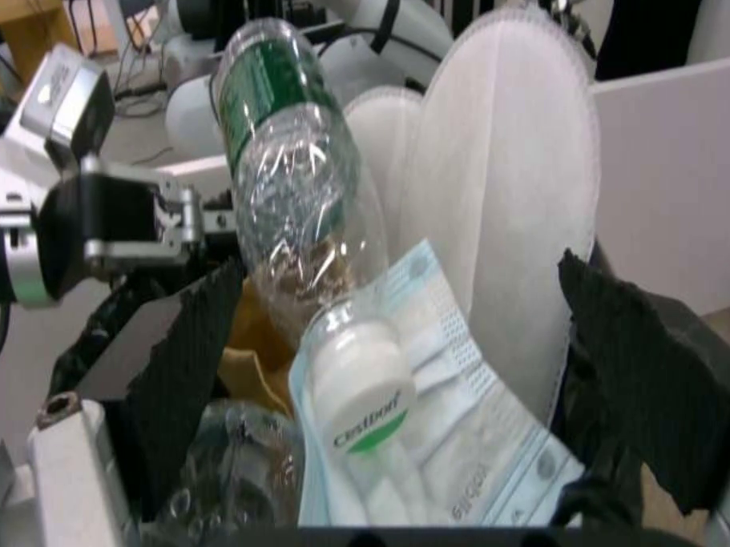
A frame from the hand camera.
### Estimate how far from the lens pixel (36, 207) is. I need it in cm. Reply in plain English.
The estimated depth of pixel (36, 207) from the camera is 17.4 cm.

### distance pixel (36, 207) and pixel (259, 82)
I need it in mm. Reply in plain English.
In the real scene, pixel (36, 207) and pixel (259, 82) are separated by 115 mm, point to point.

